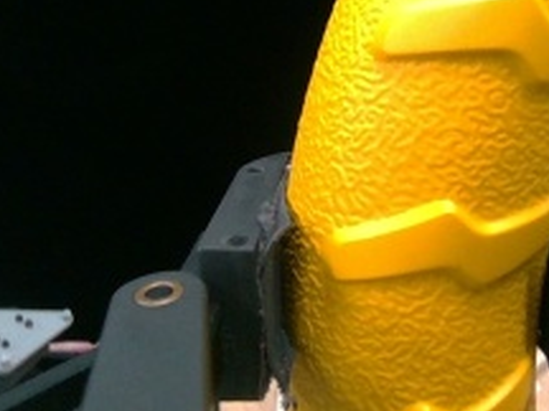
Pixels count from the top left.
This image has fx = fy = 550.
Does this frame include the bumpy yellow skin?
Yep
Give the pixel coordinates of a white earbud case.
Not in the image
